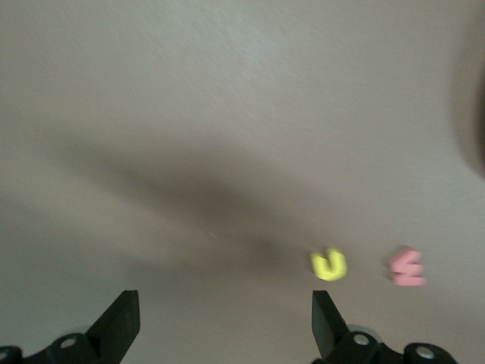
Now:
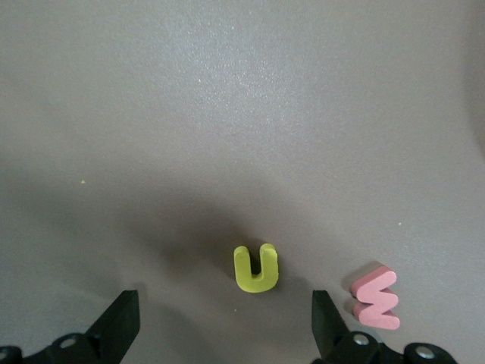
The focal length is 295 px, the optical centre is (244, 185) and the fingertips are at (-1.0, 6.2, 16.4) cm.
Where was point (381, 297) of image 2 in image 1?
[410, 267]
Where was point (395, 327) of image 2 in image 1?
[423, 284]
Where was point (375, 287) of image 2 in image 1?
[404, 261]
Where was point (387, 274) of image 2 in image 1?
[413, 252]
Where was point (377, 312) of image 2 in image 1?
[408, 276]
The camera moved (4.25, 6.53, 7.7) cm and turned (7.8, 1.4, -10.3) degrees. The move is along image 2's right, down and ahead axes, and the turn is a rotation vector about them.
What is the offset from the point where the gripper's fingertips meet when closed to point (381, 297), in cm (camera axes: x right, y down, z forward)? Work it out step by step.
Same point in image 1: (410, 267)
Lens distortion: small
With the camera's turn undone = (410, 267) rotated by (-7.8, -1.4, 10.3) degrees = (388, 340)
Parallax in y = 340 - 297 = 43 px
Pixels from centre = 340 - 185 = 155 px
Depth = (focal length * move down - pixels from centre * move ahead) / parallax = (295 * 6.53 - 155 * 7.7) / 43 = (1926.35 - 1193.5) / 43 = 732.85 / 43 = 17.0 cm
Right of the camera = (x - centre x) * depth / focal length = (381 - 244) * 17.0 / 295 = 7.9 cm
Down from the camera = (y - centre y) * depth / focal length = (297 - 185) * 17.0 / 295 = 6.5 cm
From the fingertips = (right, down, depth) - fingertips = (7.9, 6.5, 17.0) - (-1.0, 6.2, 16.4) = (8.9, 0.3, 0.6) cm
Is that point where the fingertips would close? no
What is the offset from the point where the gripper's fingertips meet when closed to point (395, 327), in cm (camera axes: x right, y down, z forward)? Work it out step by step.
Same point in image 1: (423, 284)
Lens distortion: small
With the camera's turn undone = (423, 284) rotated by (-7.8, -1.4, 10.3) degrees = (399, 361)
Parallax in y = 361 - 327 = 34 px
Pixels from centre = 361 - 185 = 176 px
Depth = (focal length * move down - pixels from centre * move ahead) / parallax = (295 * 6.53 - 176 * 7.7) / 34 = (1926.35 - 1355.2) / 34 = 571.15 / 34 = 16.8 cm
Right of the camera ~ 8.7 cm
Down from the camera ~ 8.2 cm
From the fingertips = (right, down, depth) - fingertips = (8.7, 8.2, 16.8) - (-1.0, 6.2, 16.4) = (9.7, 2.0, 0.4) cm
Is that point where the fingertips would close? no
